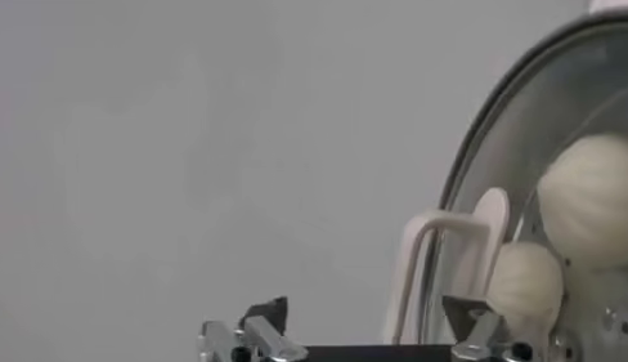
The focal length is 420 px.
- Next, the distance between the point at x=533, y=224 and the steamer near x=534, y=83. A rough figure will do. Spell it out.
- One hundred seventeen millimetres
- How much distance separates the camera from the steamer near x=534, y=83? A rough figure will do. Spell it out.
- Two hundred sixty-five millimetres
- Would the point at x=561, y=47 be farther from the viewpoint than the point at x=35, y=130?
- No
- The point at x=533, y=224 is how far from the camera? A rough figure will do. Spell it out.
- Three hundred twenty-two millimetres
